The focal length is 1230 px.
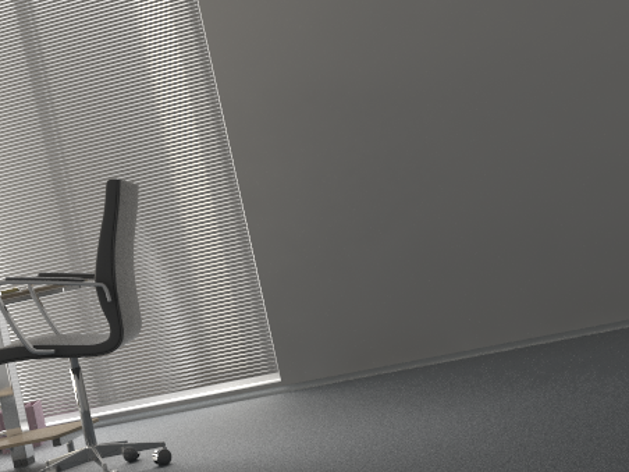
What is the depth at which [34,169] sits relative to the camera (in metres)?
6.24

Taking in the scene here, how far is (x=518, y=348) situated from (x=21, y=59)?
9.39ft

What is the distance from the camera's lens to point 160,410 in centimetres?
607

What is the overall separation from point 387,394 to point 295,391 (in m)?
0.85

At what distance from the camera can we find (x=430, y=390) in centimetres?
493

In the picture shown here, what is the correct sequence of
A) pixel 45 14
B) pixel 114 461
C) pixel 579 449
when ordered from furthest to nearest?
pixel 45 14 → pixel 114 461 → pixel 579 449

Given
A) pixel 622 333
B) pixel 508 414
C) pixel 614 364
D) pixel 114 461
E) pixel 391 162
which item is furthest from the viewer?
pixel 391 162

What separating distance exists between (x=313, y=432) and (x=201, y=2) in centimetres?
238

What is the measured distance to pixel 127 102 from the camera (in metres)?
6.12

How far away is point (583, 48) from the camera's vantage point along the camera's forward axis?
554 cm

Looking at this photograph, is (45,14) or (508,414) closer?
(508,414)

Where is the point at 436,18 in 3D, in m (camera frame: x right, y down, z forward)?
(0.56, -1.00, 5.68)

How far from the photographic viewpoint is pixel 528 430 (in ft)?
12.1

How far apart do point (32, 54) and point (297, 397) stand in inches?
87.3

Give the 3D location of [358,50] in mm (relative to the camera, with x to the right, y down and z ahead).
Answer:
(205, -869, 5767)

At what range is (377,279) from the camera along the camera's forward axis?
5.81 meters

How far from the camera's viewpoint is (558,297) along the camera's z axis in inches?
221

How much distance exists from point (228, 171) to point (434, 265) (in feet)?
3.63

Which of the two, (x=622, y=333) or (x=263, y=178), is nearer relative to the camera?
(x=622, y=333)

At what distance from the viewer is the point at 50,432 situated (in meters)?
5.13

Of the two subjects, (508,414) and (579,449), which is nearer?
(579,449)

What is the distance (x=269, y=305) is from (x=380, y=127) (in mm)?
1006

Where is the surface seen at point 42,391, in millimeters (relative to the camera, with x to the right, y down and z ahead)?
(-1386, 792, 6297)
